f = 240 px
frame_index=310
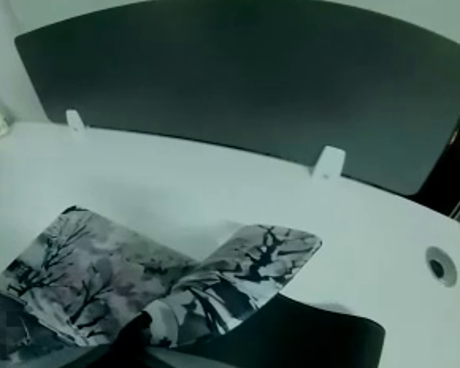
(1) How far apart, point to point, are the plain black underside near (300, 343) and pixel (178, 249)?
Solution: ~17.7 cm
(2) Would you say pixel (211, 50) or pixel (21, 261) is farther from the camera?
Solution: Pixel (211, 50)
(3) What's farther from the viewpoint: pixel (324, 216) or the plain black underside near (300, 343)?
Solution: Pixel (324, 216)
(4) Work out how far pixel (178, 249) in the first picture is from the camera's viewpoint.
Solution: ~29.7 cm
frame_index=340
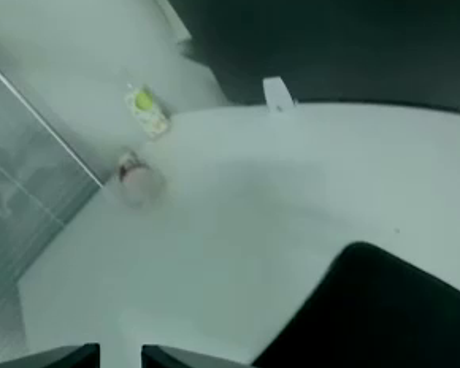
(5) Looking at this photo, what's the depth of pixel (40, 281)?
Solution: ~36.8 cm
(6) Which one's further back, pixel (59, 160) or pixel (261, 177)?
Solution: Pixel (59, 160)
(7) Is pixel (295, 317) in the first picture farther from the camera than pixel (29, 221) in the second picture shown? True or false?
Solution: False
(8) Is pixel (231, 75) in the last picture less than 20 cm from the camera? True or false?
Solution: False
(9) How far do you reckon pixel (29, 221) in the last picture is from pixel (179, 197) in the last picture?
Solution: ~38.9 cm
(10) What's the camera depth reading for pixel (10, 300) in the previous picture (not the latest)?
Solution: ~20.0 cm
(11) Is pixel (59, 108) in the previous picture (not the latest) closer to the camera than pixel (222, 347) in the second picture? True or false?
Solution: False
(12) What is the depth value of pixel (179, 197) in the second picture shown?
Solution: ~39.7 cm
